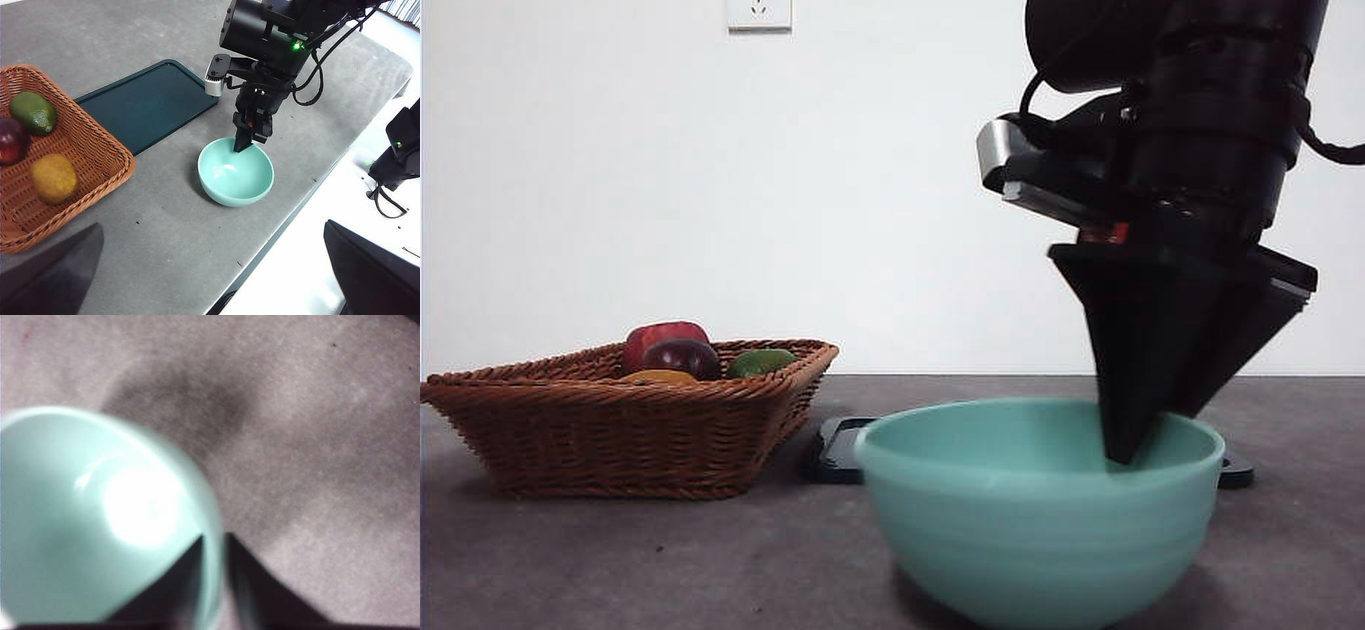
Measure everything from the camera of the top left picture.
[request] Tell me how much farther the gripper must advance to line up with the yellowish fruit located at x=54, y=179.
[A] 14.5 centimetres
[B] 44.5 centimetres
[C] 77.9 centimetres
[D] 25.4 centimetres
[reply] D
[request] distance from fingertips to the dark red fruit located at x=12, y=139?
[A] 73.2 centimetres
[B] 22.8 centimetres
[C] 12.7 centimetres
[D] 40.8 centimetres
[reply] D
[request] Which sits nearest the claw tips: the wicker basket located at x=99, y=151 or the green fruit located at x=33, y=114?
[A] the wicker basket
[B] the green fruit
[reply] A
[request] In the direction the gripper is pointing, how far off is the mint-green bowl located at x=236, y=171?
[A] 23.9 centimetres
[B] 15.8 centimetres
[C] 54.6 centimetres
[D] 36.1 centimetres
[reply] D
